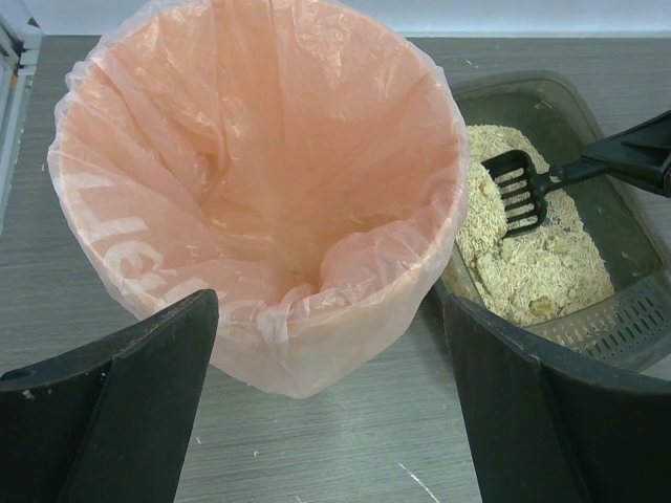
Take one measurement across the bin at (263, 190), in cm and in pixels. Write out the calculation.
Physical size ~ 24.0 cm
Opposite edges: (83, 61), (435, 281)
Apparent size = sqrt((435 - 83)**2 + (281 - 61)**2) = 415 px
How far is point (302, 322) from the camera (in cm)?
19.4
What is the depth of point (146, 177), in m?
0.28
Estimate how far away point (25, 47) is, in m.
0.57
